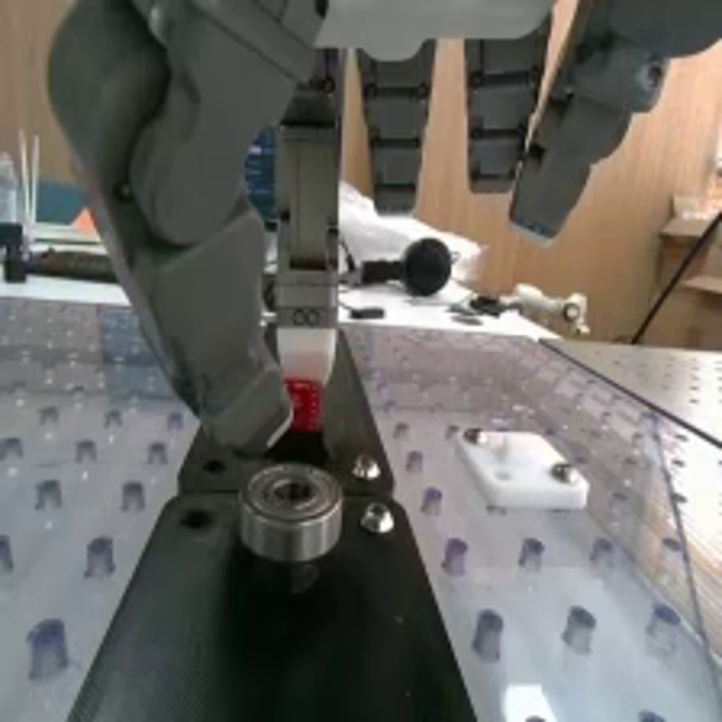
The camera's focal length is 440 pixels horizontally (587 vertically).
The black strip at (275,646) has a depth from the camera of 8.7 cm.
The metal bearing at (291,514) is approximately 2.2 cm in width.
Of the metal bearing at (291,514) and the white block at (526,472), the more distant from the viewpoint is the white block.
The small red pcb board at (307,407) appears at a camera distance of 15.2 cm.
